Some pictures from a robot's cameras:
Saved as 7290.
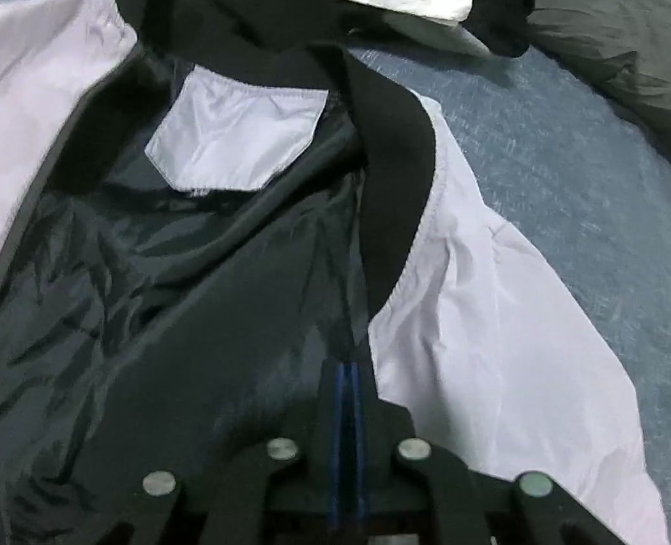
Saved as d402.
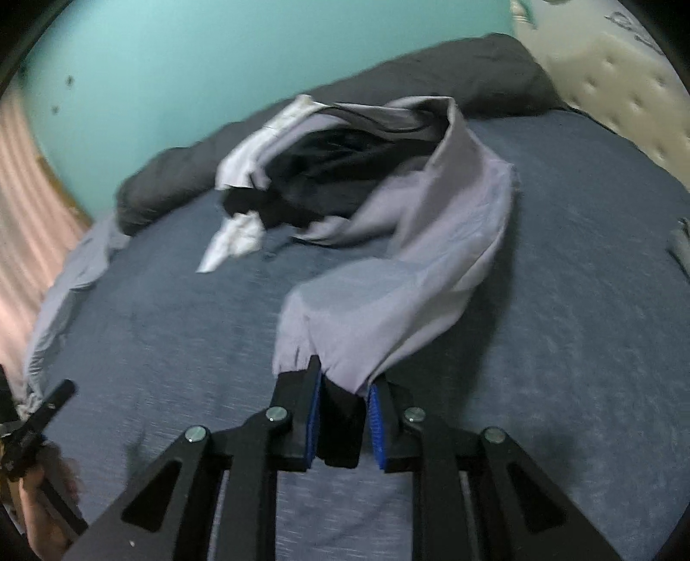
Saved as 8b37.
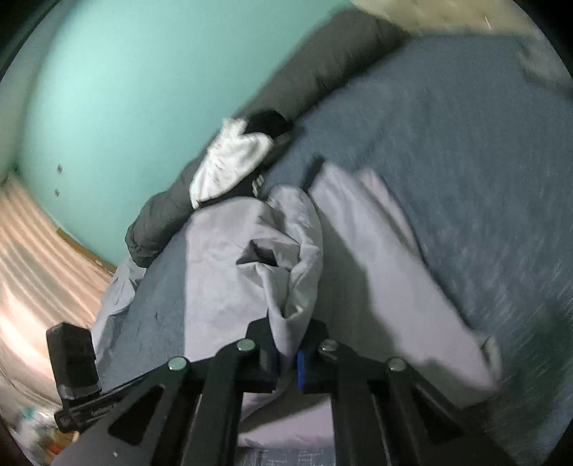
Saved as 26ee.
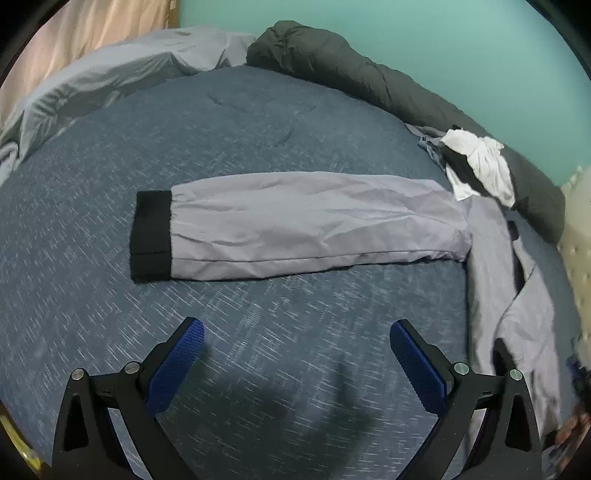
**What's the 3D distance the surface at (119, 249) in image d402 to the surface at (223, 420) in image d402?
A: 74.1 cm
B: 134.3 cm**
B: 134.3 cm

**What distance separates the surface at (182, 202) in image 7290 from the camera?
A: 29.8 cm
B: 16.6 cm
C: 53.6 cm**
B: 16.6 cm

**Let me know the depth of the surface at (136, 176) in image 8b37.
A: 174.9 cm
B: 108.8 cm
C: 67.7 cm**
B: 108.8 cm

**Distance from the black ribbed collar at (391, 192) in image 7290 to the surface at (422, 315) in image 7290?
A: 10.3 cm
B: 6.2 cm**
B: 6.2 cm

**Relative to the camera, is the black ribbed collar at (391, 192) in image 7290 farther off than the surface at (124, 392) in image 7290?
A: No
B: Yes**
B: Yes

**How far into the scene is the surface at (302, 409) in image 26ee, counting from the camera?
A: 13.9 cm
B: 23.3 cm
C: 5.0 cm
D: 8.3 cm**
A: 13.9 cm

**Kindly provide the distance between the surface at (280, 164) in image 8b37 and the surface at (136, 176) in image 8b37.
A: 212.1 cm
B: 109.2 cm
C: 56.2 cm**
B: 109.2 cm

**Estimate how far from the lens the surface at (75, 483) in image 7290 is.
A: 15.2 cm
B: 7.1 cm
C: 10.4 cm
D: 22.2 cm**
C: 10.4 cm

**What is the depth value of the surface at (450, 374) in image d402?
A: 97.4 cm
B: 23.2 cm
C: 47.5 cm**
B: 23.2 cm

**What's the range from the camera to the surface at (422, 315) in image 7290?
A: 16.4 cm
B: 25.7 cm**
A: 16.4 cm

